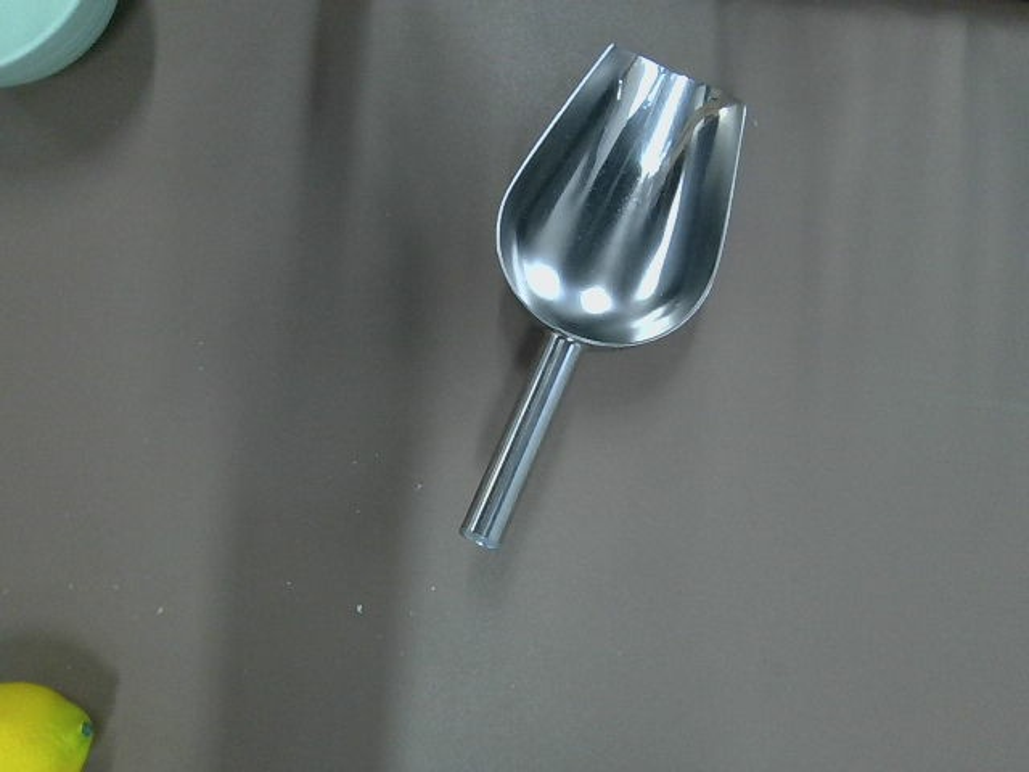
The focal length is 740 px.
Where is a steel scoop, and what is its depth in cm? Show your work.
Location: (618, 225)
Edge pixels: (461, 533), (689, 77)
Span in the image = √((689 − 461)² + (533 − 77)²) = 510 px
Physical span ≈ 23.2 cm
Depth = focal length × physical span ÷ span in the image = 740 × 23.2 ÷ 510 = 33.7 cm
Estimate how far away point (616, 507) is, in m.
0.362
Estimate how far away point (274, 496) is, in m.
0.363
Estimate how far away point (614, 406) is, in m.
0.362
